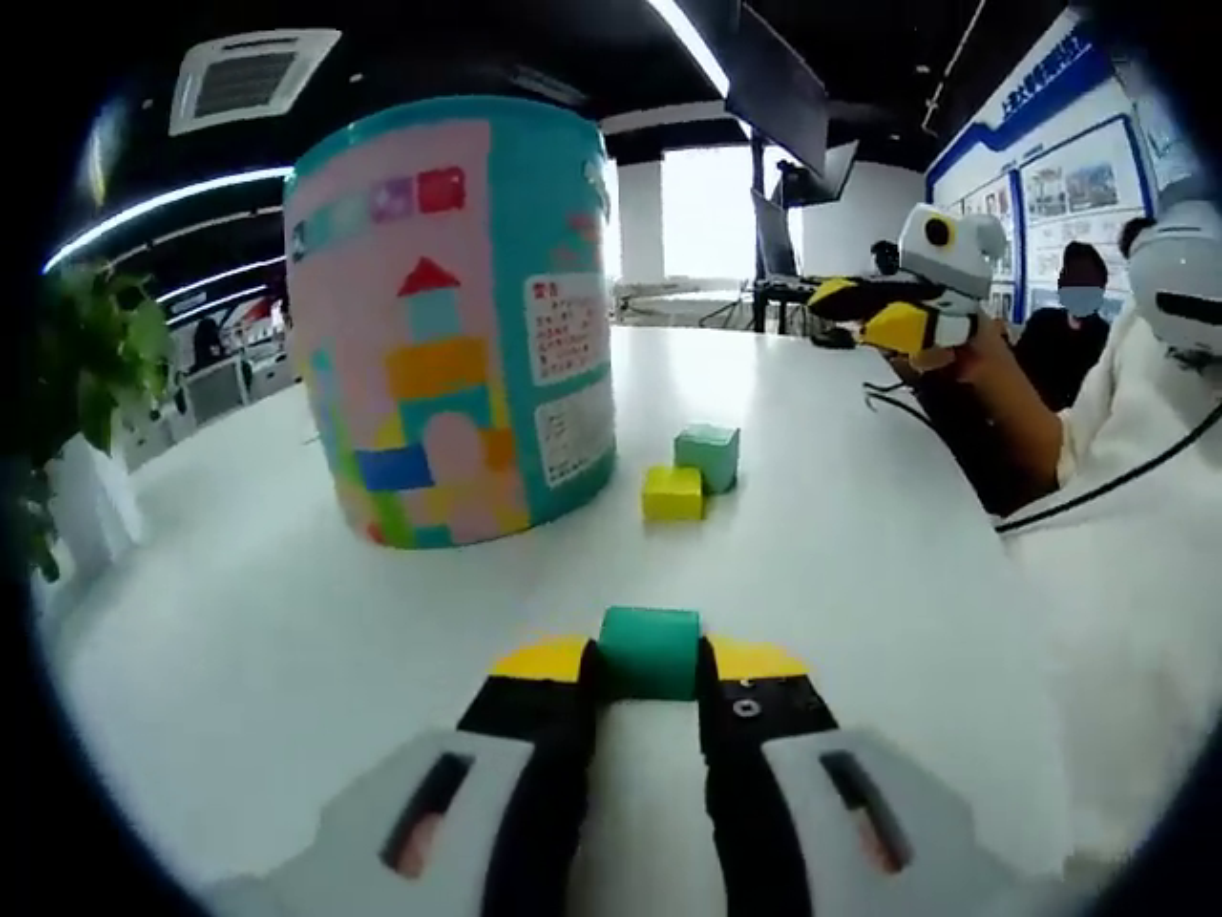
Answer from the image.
Let's figure out how wide the small yellow block at (673, 495) is. In cm, please.

2.8 centimeters

Estimate how far from the lens the small yellow block at (673, 495) is. In cm, please.

19.0 centimeters

what depth is the teal-and-pink toy bucket at
In cm, please.

11.9 centimeters

